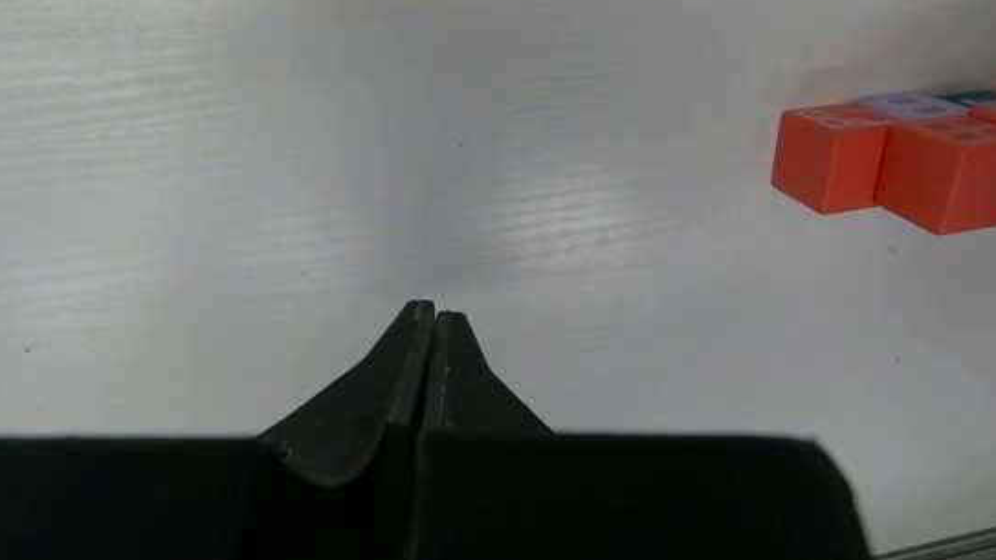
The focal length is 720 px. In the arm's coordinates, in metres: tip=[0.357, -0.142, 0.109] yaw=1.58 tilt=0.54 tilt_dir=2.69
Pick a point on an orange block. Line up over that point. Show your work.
Orange block: pixel (952, 171)
Where the gripper would land: (370, 180)
Offset right in the picture ≈ 0.170 m
Offset up in the picture ≈ 0.008 m
Picture right, in the arm's axes = (cos(yaw), sin(yaw)) = (cos(1.58), sin(1.58)) = (-0.009, 1.000)
Picture up, in the arm's axes = (-sin(yaw), cos(yaw)) = (-1.000, -0.009)
Move = offset right × picture right + offset up × picture up = 0.170 × (-0.009, 1.000) + 0.008 × (-1.000, -0.009) = (-0.010, 0.170) m
Target = tip + move = (0.357, -0.142) + (-0.010, 0.170) = (0.347, 0.028) m
Distance to move = √((-0.010)² + 0.170²) = 0.170 m
Lined up before the move (within 0.02 m)? 0.170 ≥ 0.02, so no
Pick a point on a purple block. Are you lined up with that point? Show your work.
Purple block: pixel (905, 107)
Where the gripper would land: (370, 180)
Offset right in the picture ≈ 0.191 m
Offset up in the picture ≈ 0.018 m
Picture right, in the arm's axes = (cos(yaw), sin(yaw)) = (cos(1.58), sin(1.58)) = (-0.009, 1.000)
Picture up, in the arm's axes = (-sin(yaw), cos(yaw)) = (-1.000, -0.009)
Move = offset right × picture right + offset up × picture up = 0.191 × (-0.009, 1.000) + 0.018 × (-1.000, -0.009) = (-0.020, 0.191) m
Target = tip + move = (0.357, -0.142) + (-0.020, 0.191) = (0.337, 0.049) m
Distance to move = √((-0.020)² + 0.191²) = 0.192 m
Lined up (within 0.02 m)? 0.192 ≥ 0.02, so no
